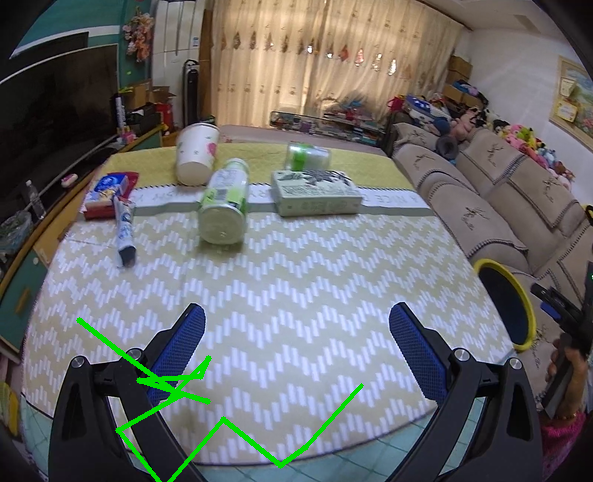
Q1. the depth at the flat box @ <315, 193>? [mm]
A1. Roughly 286 mm.

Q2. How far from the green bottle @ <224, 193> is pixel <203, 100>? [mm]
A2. Straight line: 2633 mm.

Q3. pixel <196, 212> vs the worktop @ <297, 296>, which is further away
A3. My answer is pixel <196, 212>.

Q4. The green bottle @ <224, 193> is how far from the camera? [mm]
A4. Around 217 mm.

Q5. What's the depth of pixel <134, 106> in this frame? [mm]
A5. Close to 1268 mm.

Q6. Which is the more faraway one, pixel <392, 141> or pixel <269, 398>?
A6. My answer is pixel <392, 141>.

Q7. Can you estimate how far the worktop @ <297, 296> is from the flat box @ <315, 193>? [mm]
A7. That's roughly 139 mm.

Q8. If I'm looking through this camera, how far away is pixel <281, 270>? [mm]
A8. 229 mm.

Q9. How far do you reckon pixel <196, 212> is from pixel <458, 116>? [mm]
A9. Around 2720 mm.

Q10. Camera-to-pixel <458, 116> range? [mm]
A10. Somewhere near 1691 mm.

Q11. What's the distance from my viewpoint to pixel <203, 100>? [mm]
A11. Pixel <203, 100> sits about 2084 mm away.

